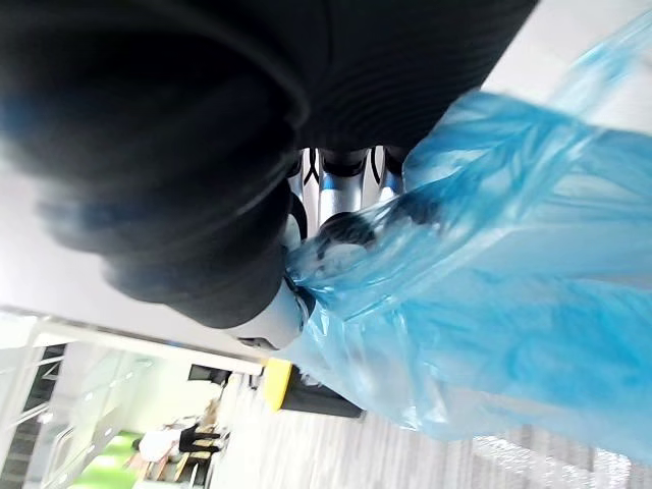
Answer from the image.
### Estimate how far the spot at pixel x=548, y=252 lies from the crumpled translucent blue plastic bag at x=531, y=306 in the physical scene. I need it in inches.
Looks like 0.9 in.

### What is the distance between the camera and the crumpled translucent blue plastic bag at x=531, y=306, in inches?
Maybe 4.7 in.

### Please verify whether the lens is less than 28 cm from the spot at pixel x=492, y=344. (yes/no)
yes

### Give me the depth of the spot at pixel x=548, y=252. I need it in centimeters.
11.9 cm.

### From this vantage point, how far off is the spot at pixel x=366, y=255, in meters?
Roughly 0.098 m.

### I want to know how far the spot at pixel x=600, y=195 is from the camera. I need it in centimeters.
11.9 cm or so.

